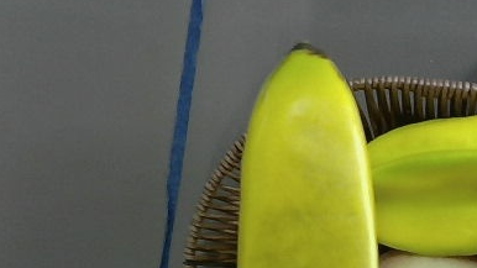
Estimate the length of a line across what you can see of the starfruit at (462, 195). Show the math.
Physical span: about 6.6 cm
Endpoints: (455, 119), (469, 255)
Apparent span = sqrt((469 - 455)^2 + (255 - 119)^2) = 137 px
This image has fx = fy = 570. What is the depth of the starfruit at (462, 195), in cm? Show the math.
Depth = focal length * physical span / apparent span = 570 * 6.6 / 137 = 27.5 cm
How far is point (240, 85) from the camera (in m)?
0.374
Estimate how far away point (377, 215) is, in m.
0.277
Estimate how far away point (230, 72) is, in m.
0.377
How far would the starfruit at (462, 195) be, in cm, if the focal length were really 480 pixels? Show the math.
Depth = focal length * physical span / apparent span = 480 * 6.6 / 137 = 23.1 cm
